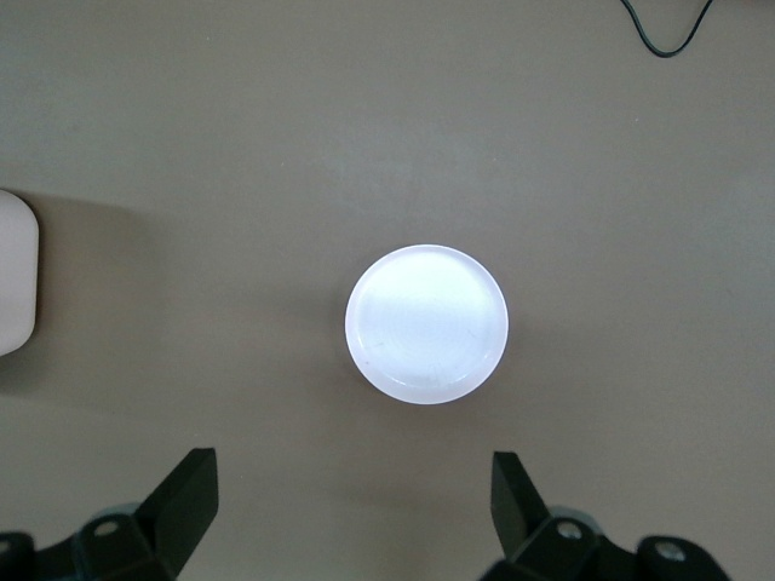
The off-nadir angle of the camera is 7°.
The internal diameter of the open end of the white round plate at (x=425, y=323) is 0.17 meters.
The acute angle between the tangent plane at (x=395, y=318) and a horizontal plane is 1°.
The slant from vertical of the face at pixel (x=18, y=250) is 8°.
